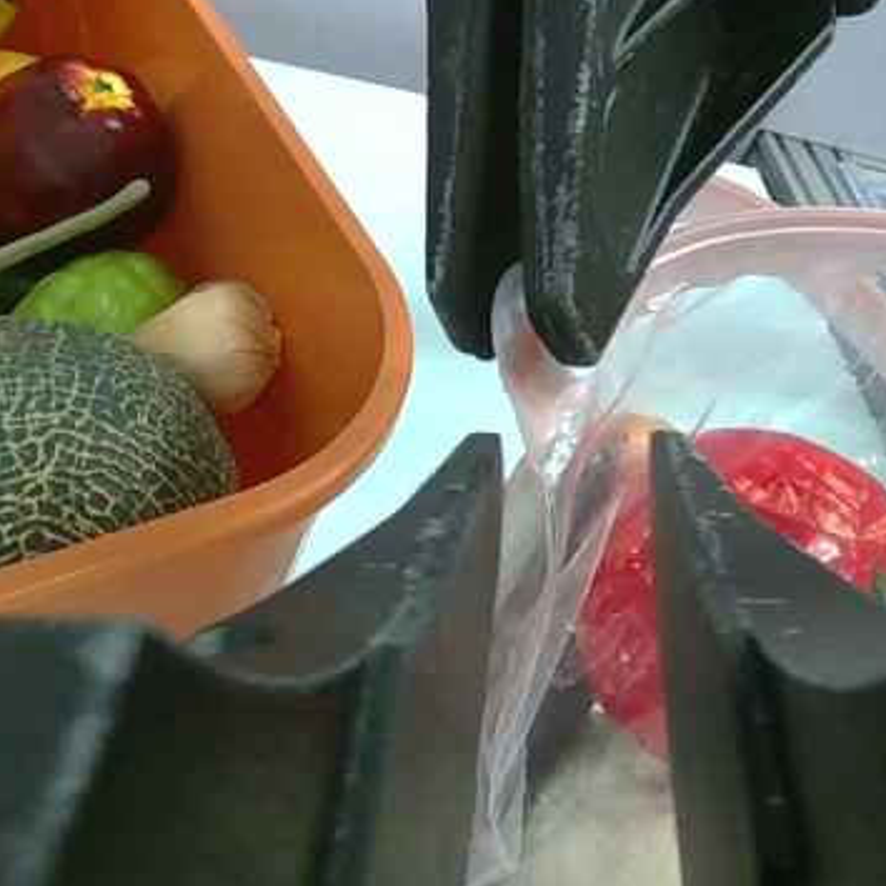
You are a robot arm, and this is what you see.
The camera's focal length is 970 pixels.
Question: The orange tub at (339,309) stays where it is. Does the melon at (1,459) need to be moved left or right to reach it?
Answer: right

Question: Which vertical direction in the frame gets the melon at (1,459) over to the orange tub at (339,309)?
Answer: up

